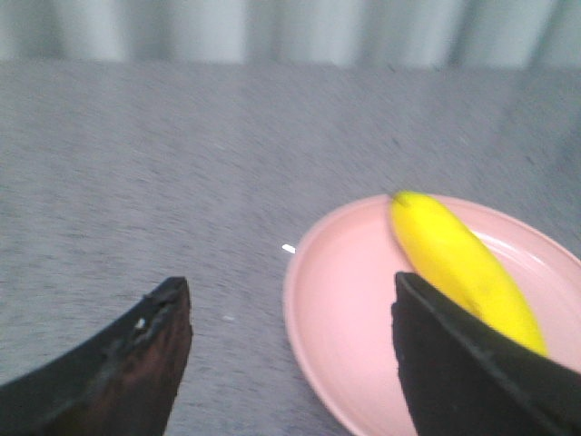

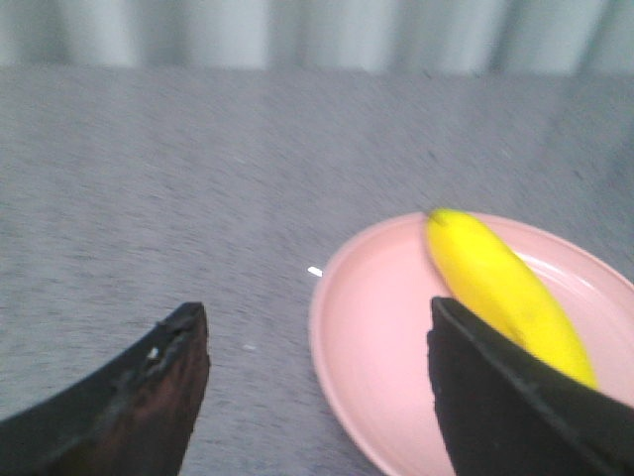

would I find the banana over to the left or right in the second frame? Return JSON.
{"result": "right"}
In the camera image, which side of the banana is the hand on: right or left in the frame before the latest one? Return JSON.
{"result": "left"}
